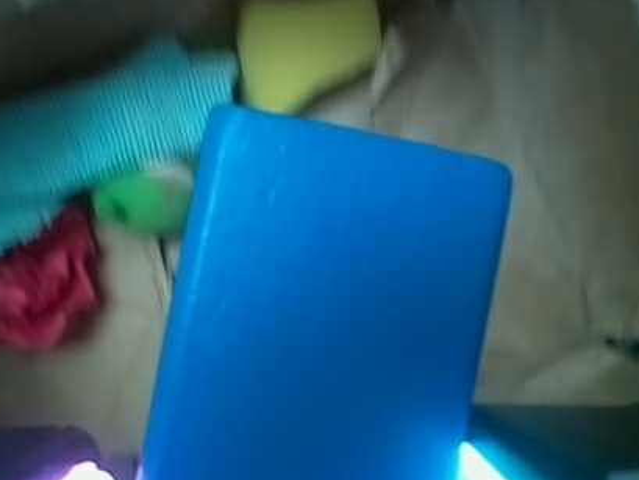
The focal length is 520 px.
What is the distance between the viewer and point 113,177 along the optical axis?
0.181 meters

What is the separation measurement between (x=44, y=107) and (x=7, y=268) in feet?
0.199

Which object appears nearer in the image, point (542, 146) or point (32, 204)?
point (32, 204)

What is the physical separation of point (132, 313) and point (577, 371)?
7.17 inches

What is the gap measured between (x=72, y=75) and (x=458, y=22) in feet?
0.520

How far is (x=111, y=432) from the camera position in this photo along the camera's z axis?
206 millimetres

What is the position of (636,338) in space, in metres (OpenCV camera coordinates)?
(0.119, 0.036, 0.199)

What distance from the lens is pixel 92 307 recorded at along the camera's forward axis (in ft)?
0.700

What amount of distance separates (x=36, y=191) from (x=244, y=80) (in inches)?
3.46

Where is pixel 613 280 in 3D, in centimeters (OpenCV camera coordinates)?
(11.4, 1.6, 21.0)

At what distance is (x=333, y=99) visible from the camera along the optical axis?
0.764 ft

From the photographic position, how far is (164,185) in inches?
7.38

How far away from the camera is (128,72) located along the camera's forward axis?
18.4 cm

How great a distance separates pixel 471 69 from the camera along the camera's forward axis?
9.05 inches

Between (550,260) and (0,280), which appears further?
(550,260)

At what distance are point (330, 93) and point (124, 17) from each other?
0.299ft

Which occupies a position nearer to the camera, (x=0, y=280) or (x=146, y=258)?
(x=0, y=280)

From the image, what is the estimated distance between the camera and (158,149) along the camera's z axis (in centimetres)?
18.4

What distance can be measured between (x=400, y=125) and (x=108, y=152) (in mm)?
119

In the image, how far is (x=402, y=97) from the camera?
0.734 feet

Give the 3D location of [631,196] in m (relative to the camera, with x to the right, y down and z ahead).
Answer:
(0.116, -0.016, 0.202)
